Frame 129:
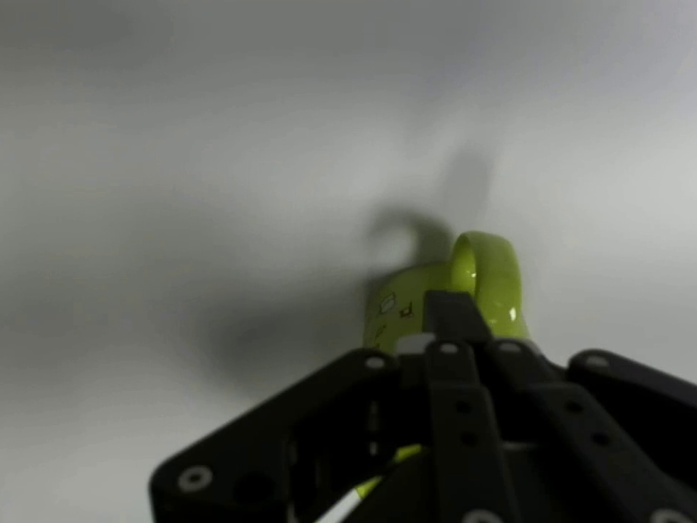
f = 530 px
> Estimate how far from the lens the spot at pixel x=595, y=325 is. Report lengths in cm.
28.4
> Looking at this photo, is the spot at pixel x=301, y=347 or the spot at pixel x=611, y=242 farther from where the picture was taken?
spot at pixel x=301, y=347
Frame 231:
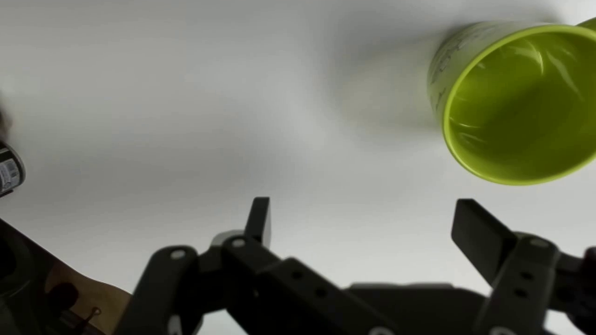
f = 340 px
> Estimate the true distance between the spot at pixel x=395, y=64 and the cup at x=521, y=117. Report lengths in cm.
10.2
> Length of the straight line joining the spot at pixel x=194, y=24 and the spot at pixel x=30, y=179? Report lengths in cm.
30.6
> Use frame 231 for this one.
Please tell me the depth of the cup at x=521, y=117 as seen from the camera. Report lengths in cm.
25.5
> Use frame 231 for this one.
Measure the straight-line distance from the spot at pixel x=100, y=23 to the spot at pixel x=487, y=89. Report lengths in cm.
34.1
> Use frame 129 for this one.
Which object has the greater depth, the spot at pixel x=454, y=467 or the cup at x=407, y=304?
cup at x=407, y=304
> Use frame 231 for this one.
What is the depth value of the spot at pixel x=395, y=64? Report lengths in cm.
27.6
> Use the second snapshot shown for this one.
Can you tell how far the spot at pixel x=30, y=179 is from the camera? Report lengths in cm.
42.4
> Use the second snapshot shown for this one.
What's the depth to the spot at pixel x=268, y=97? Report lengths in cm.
31.1
